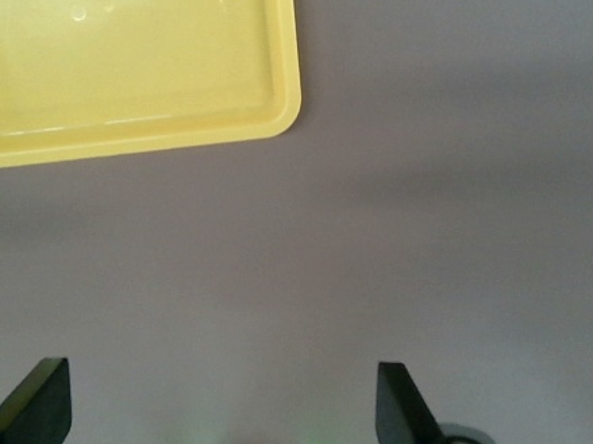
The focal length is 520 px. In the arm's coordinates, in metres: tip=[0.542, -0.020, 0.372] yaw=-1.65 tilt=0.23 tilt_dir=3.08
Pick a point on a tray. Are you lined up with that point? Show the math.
Tray: pixel (99, 0)
Spot straight below the gripper: (245, 116)
Offset right in the image ≈ -0.132 m
Offset up in the image ≈ 0.110 m
Image right, in the arm's axes = (cos(yaw), sin(yaw)) = (cos(-1.65), sin(-1.65)) = (-0.079, -0.997)
Image up, in the arm's axes = (-sin(yaw), cos(yaw)) = (0.997, -0.079)
Move = offset right × image right + offset up × image up = -0.132 × (-0.079, -0.997) + 0.110 × (0.997, -0.079) = (0.120, 0.123) m
Goal = tip + move = (0.542, -0.020) + (0.120, 0.123) = (0.662, 0.103) m
Length of the move = √(0.120² + 0.123²) = 0.172 m
Lined up (within 0.02 m)? 0.172 ≥ 0.02, so no
